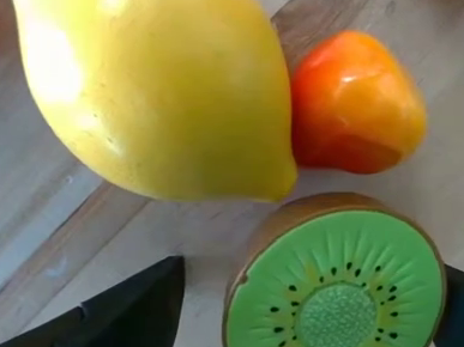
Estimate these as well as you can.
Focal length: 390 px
1. which way does the yellow lemon need to move to get to the small orange-red fruit at (357, 102)? left or right?
right
2. which vertical way in the frame should the gripper move to line up with the yellow lemon?
up
